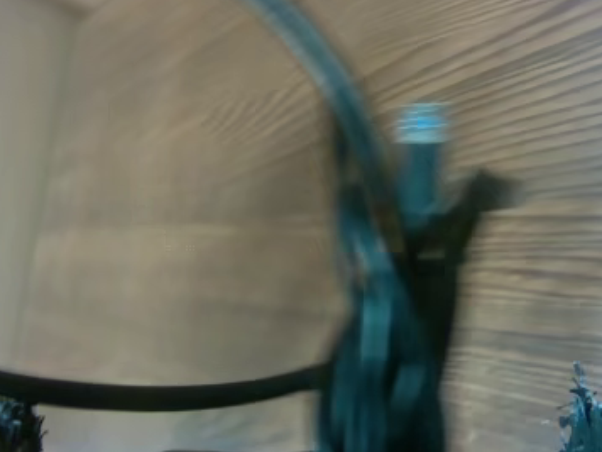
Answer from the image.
Out of the spot at (105, 212) and the spot at (587, 363), which is closer in?
The spot at (587, 363) sits closer.

the depth at the spot at (7, 136)?
Somewhere near 88.6 centimetres.

The spot at (103, 36): more than 200 centimetres from the lens or not?
nope

